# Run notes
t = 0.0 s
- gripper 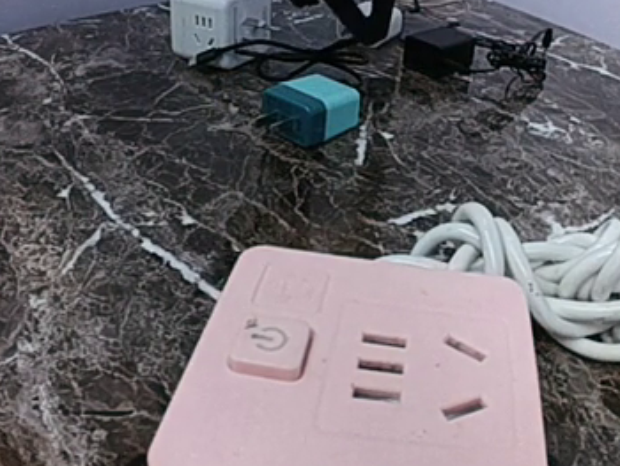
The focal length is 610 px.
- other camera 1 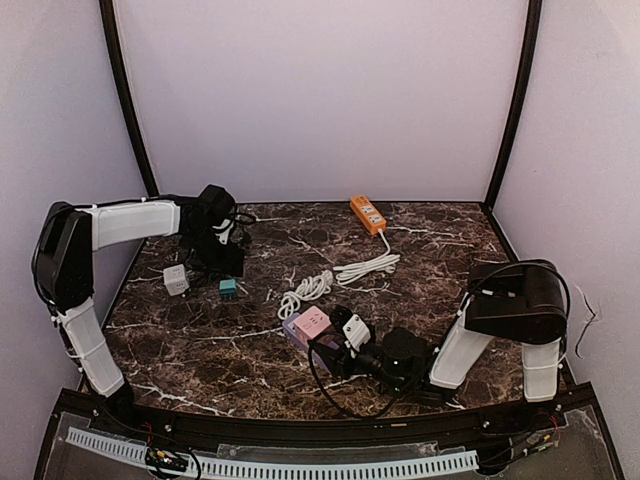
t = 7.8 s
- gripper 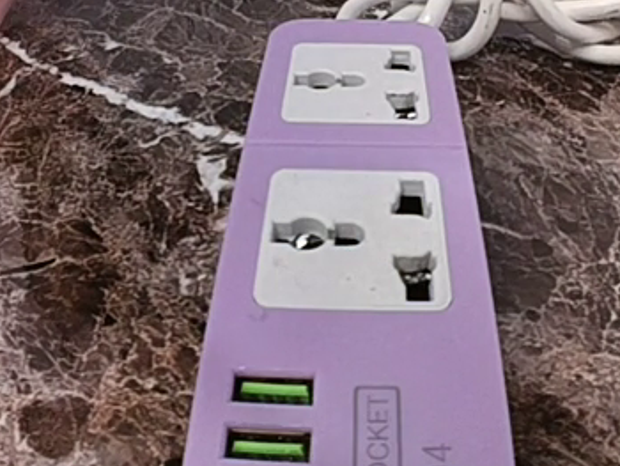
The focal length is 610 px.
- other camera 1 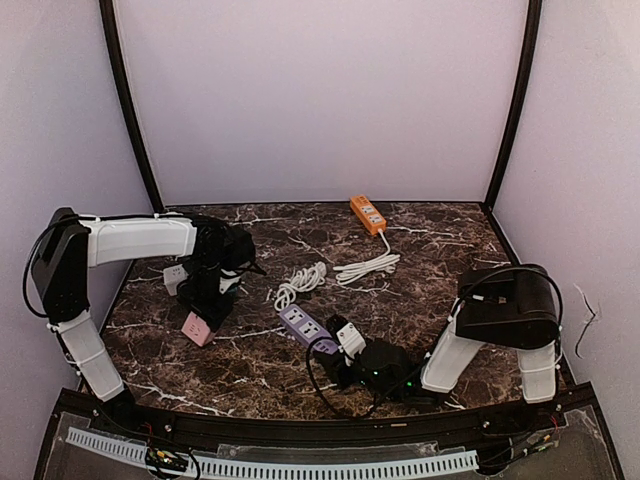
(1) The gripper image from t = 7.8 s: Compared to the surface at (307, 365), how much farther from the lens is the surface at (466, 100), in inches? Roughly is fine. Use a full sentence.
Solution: Relative to the camera, the surface at (466, 100) is deeper than the surface at (307, 365) by 4 inches.
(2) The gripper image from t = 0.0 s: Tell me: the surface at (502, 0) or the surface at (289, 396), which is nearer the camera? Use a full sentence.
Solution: Comparing how far the surface at (502, 0) and the surface at (289, 396) are from the camera, the nearer is the surface at (289, 396).
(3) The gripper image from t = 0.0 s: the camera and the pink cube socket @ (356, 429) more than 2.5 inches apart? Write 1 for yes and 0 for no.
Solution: 1
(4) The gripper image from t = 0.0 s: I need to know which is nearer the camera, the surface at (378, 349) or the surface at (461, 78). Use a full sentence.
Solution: Looking at the surface at (378, 349) and the surface at (461, 78), the camera sits closer to the surface at (378, 349).
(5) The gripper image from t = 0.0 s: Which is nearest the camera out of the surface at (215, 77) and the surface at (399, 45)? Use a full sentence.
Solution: Between the surface at (215, 77) and the surface at (399, 45), the one closer to the camera is the surface at (215, 77).
